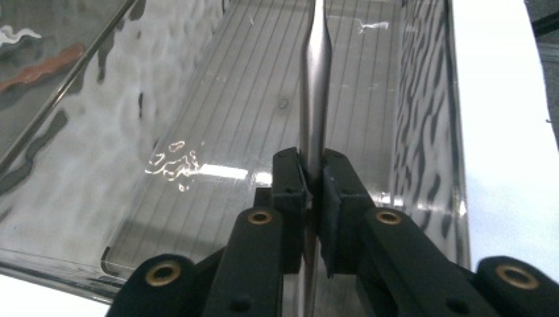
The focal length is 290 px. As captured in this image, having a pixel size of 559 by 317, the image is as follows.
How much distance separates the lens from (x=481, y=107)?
18.7cm

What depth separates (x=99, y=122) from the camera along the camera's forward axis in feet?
0.451

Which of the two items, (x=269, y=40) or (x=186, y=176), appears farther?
(x=269, y=40)

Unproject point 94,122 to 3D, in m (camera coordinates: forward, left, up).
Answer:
(0.135, 0.087, 0.017)

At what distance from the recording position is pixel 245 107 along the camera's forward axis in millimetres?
199

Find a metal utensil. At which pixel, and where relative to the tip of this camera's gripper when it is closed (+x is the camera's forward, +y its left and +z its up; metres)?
(315, 79), offset (-0.042, 0.000, 0.026)

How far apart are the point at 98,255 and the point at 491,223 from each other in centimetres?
21.1

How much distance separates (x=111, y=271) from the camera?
15.3cm

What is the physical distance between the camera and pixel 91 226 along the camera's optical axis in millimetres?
145

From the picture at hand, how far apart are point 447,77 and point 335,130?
0.268 feet

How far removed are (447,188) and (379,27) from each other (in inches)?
6.95

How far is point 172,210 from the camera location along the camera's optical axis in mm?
167

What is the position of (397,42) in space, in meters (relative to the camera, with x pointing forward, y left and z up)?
(0.218, -0.091, 0.088)

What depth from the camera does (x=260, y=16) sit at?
0.243 m

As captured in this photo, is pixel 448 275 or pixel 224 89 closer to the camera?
pixel 448 275

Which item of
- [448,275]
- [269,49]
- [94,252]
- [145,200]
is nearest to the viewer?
[448,275]

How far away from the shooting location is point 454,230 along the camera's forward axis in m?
0.081

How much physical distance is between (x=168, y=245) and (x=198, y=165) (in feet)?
0.163
